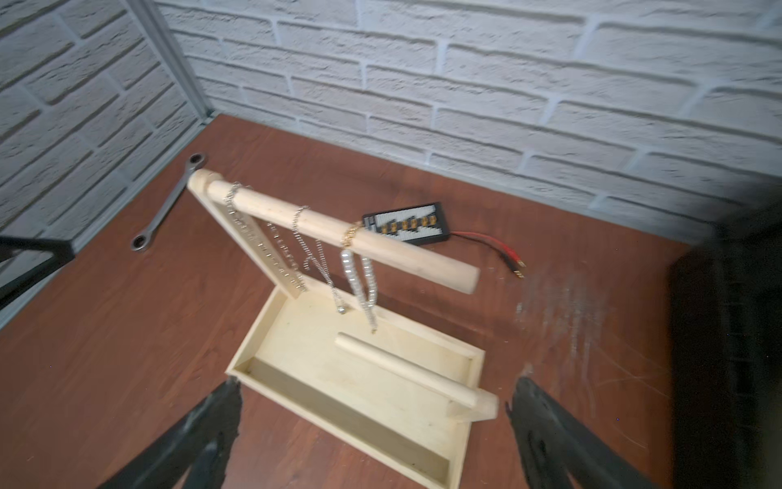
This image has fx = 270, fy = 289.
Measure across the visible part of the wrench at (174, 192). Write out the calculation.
Actual span ≈ 22.6 cm
Edges: (135, 251), (202, 153)
Apparent span = √((202 - 135)² + (251 - 153)²) = 119 px
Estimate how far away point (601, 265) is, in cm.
43.8
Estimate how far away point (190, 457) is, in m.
0.070
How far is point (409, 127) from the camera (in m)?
0.513
